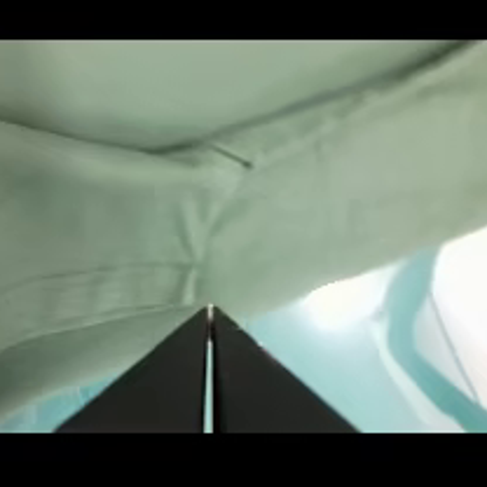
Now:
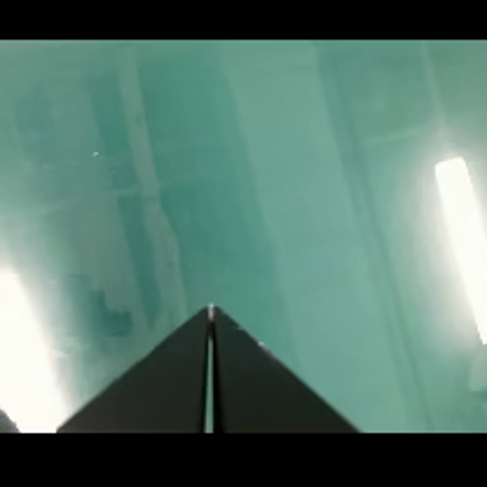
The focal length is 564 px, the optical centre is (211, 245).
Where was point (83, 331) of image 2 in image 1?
out of view
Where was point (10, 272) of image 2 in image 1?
out of view
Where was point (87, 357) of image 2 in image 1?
out of view
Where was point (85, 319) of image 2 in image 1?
out of view
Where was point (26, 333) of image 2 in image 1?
out of view
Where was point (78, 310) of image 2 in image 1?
out of view
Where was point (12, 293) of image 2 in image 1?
out of view
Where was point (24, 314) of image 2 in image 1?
out of view
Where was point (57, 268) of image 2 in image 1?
out of view
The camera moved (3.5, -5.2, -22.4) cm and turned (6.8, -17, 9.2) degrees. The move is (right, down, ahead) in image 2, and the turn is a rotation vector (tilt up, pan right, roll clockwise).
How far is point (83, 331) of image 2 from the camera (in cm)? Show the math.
In image 1: out of view, so can't triangulate
Depth by eye ≈ 49.9 cm
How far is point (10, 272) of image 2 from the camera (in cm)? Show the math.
In image 1: out of view, so can't triangulate
Depth by eye ≈ 49.4 cm
